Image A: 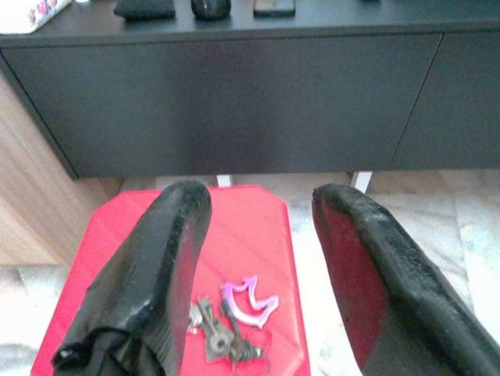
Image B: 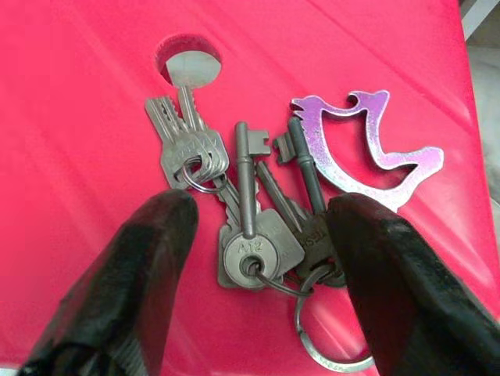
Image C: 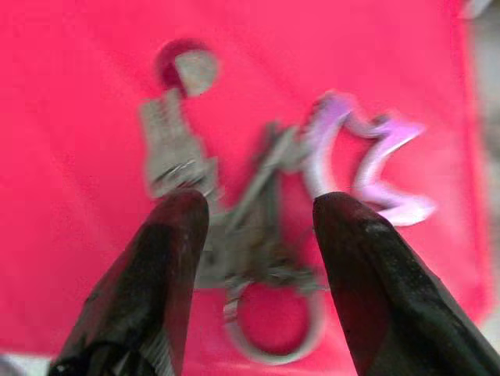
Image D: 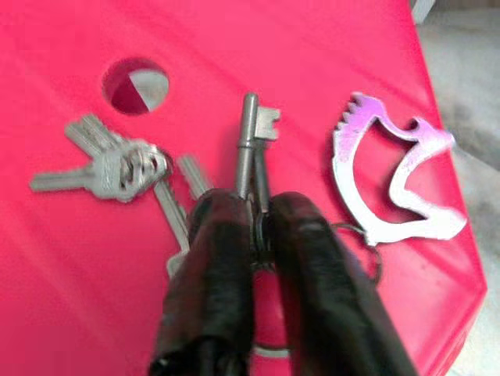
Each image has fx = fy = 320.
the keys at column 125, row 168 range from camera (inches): 5
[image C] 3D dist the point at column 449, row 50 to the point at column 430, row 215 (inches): 3
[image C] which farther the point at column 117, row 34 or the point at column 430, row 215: point at column 117, row 34
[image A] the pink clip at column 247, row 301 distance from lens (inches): 13
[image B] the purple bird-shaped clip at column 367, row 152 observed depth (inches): 5
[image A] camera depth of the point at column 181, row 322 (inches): 3
